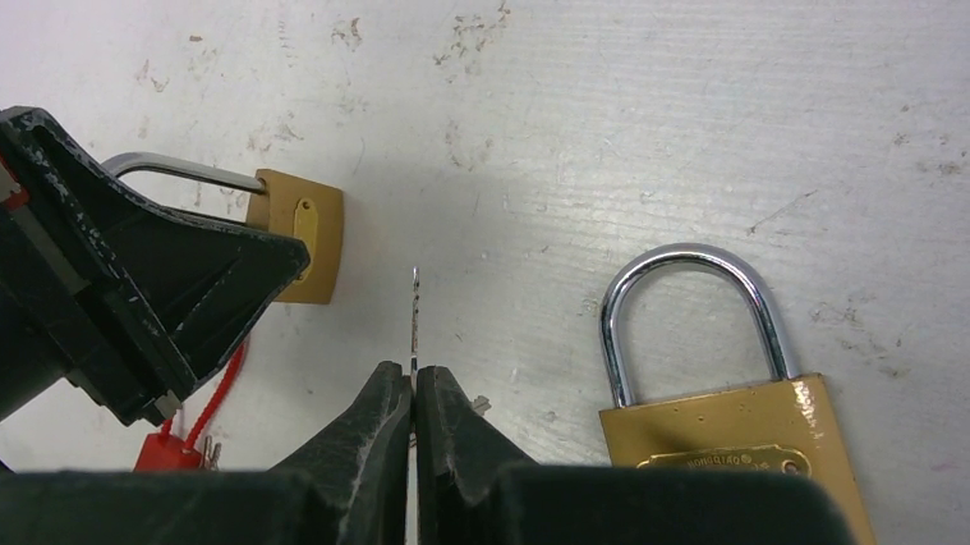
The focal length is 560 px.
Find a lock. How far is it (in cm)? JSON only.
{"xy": [761, 427], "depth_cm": 16.4}
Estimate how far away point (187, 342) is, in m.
0.20
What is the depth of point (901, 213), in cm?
16.1
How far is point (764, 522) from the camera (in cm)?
3.2
